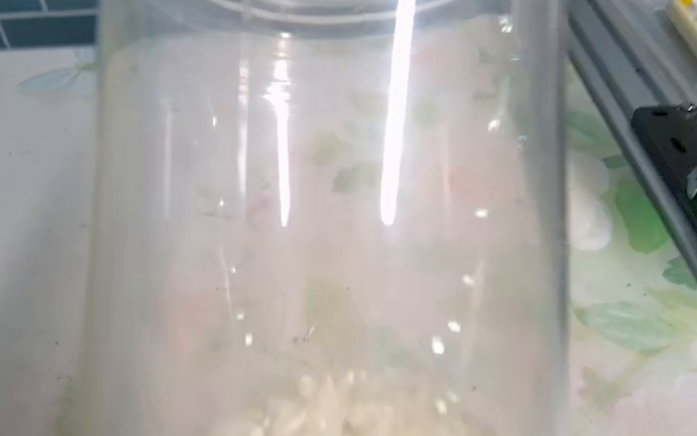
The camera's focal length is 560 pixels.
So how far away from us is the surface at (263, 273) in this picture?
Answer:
9.5 cm from the camera.
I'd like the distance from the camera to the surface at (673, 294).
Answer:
It's about 33.7 cm away.
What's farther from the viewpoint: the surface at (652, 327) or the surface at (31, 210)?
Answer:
It would be the surface at (31, 210).
